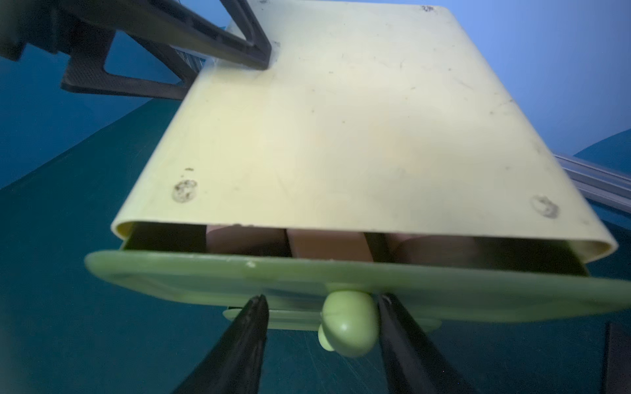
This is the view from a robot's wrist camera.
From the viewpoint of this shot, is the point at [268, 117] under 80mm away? No.
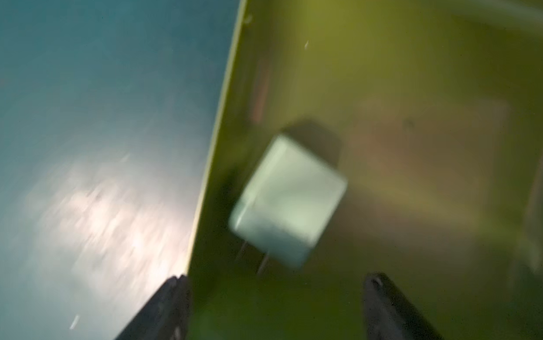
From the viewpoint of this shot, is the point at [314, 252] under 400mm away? Yes.
